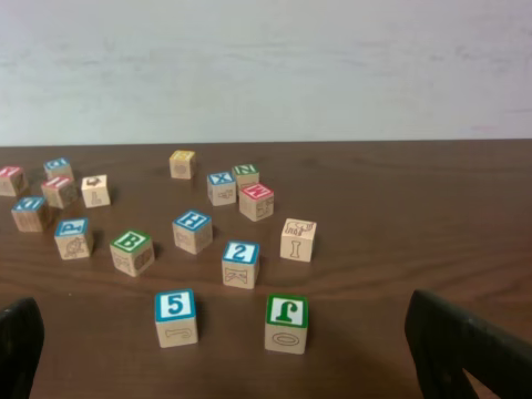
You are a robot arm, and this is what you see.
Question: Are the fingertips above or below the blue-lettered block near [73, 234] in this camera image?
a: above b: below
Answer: b

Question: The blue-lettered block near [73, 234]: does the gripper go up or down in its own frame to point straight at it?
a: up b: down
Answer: b

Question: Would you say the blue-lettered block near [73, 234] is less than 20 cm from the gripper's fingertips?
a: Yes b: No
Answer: b

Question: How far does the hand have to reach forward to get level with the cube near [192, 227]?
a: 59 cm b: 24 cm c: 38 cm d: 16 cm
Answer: b

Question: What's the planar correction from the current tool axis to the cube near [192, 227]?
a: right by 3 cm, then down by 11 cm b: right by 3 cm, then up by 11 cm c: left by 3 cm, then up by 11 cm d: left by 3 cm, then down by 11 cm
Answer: d

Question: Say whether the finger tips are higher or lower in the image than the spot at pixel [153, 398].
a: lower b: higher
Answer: b

